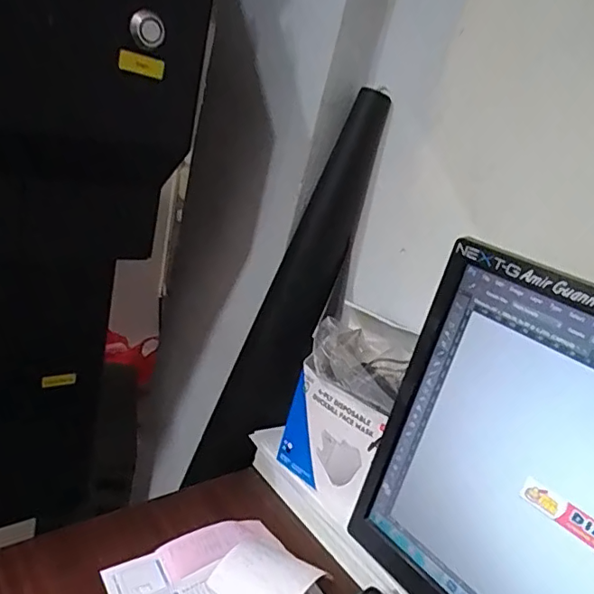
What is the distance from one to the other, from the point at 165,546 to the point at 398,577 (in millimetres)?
210

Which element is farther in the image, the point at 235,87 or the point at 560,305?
the point at 235,87

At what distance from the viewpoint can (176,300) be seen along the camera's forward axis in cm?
124.2

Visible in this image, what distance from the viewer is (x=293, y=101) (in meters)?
0.60

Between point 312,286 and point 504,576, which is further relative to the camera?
point 312,286

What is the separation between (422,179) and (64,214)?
0.34 meters

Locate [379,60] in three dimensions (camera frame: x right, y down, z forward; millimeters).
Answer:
(89, -254, 566)

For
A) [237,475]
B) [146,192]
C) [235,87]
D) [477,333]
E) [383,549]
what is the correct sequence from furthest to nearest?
[235,87] > [237,475] > [146,192] > [383,549] > [477,333]

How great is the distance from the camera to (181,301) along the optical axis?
1.25m

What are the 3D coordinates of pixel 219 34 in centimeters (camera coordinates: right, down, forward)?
(-9.8, -33.4, 67.1)

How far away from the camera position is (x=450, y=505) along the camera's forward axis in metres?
0.41

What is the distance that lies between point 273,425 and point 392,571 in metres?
0.23

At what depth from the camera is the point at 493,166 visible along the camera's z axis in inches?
19.41

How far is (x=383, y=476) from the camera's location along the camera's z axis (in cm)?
43.6

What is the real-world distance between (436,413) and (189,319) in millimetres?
951

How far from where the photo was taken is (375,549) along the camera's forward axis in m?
0.45

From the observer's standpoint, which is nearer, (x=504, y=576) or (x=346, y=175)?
(x=504, y=576)

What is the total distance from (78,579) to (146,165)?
0.38 m

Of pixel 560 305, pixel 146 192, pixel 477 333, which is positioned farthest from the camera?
pixel 146 192

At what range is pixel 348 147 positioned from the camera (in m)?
0.57

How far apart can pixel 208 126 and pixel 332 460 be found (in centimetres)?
53.7

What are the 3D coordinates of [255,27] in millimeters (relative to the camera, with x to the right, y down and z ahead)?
(-52, -343, 670)

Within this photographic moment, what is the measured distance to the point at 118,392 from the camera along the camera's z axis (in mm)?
901
